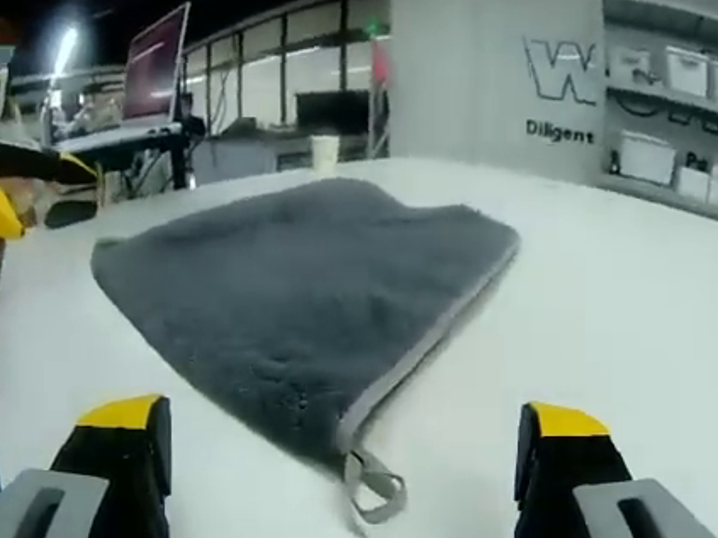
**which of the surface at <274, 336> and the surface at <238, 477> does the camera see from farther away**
surface at <274, 336>

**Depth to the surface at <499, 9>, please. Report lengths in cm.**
203.8

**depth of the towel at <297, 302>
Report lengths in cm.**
23.5

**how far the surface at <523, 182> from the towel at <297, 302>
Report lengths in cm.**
78.4

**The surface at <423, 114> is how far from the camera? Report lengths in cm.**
262.8

